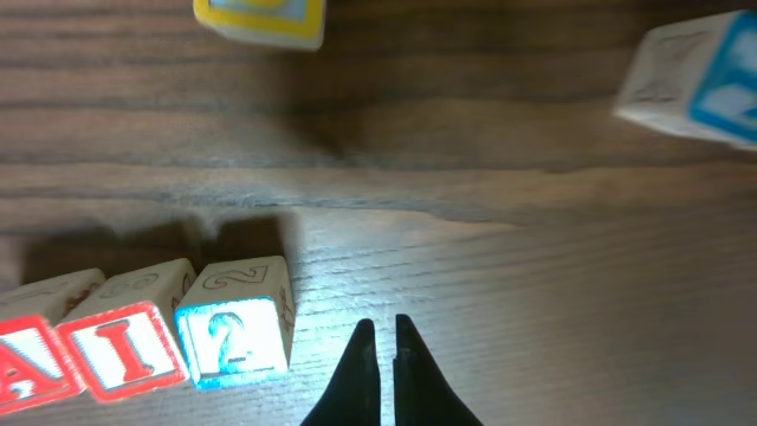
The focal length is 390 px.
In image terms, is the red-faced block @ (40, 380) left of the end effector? Yes
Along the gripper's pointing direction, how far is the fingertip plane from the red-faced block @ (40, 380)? Around 1.0 cm
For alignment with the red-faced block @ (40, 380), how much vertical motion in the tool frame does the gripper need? Down by 2.2 cm
